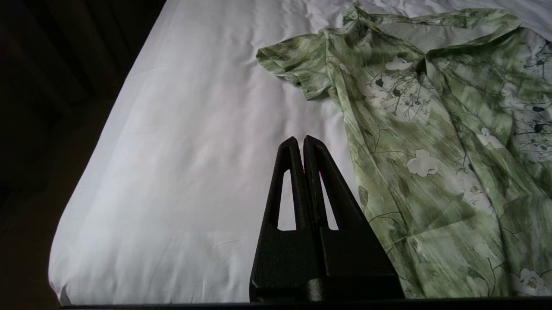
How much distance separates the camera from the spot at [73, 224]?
The spot at [73, 224] lies at roughly 32.9 centimetres from the camera.
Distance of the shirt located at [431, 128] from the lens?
From the lens, the shirt located at [431, 128] is about 42.7 centimetres away.
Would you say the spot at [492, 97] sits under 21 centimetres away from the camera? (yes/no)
No.
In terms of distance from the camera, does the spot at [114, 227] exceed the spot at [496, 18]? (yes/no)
No.
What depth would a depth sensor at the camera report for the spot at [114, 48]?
From the lens, the spot at [114, 48] is about 148.0 centimetres away.
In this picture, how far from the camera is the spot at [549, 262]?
Looking through the camera, the spot at [549, 262] is about 32.1 centimetres away.
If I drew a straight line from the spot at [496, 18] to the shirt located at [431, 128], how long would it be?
The 3D distance between the spot at [496, 18] and the shirt located at [431, 128] comes to 40.3 centimetres.
